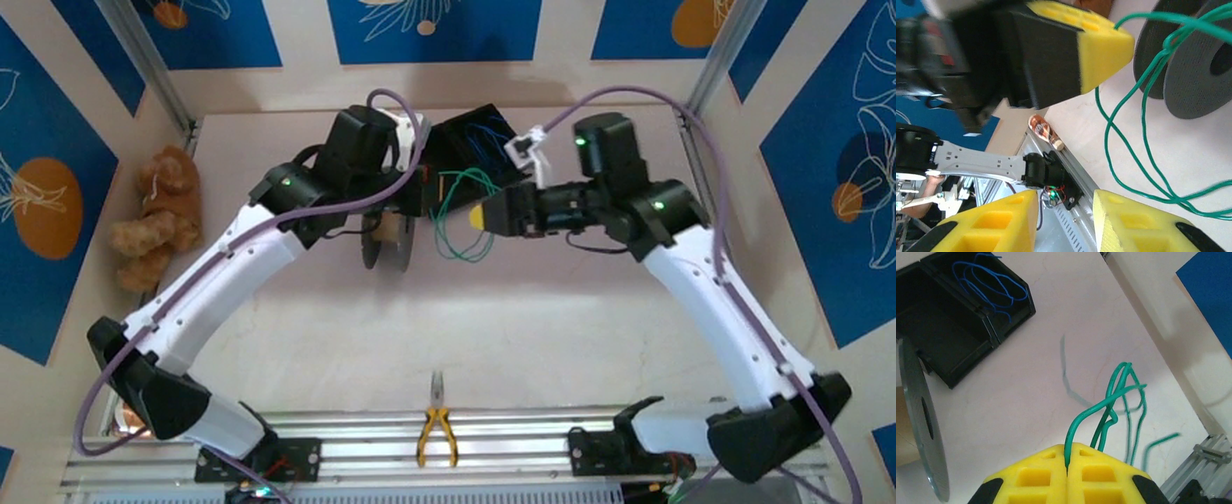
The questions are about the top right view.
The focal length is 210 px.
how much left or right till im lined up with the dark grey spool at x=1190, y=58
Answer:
Around 149 mm right.
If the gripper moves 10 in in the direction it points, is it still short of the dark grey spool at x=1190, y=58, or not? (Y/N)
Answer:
N.
